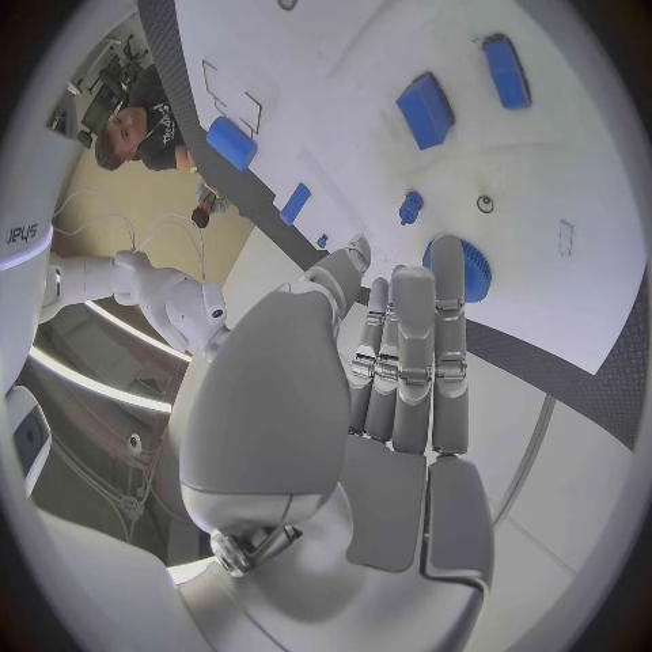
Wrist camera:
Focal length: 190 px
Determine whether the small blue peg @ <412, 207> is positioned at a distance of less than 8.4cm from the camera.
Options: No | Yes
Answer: No
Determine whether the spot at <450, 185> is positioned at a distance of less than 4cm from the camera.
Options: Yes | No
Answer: No
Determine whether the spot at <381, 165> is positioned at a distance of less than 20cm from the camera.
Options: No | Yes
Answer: Yes
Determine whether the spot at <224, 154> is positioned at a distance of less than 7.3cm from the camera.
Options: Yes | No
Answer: No
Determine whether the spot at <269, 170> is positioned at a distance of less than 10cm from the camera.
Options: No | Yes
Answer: No
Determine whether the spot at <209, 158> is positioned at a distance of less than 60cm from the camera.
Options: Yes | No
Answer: Yes
